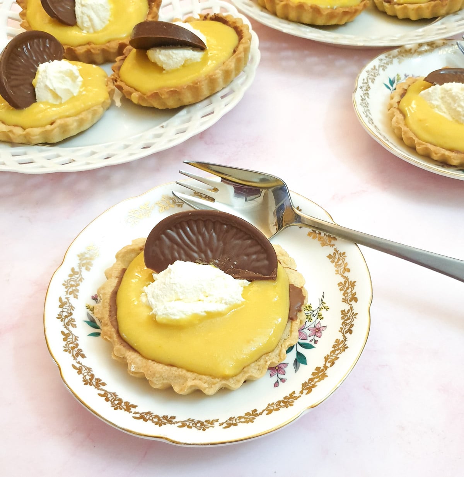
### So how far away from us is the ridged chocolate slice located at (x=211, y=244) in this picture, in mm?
328 millimeters

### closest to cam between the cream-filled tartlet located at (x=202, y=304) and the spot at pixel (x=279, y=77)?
the cream-filled tartlet located at (x=202, y=304)

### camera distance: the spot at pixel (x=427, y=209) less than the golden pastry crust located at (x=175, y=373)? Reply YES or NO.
NO

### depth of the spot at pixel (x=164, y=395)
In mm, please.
299 millimeters

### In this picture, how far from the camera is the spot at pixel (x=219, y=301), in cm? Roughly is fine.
31 centimeters

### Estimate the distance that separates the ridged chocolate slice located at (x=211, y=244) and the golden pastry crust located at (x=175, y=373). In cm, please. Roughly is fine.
7 centimeters

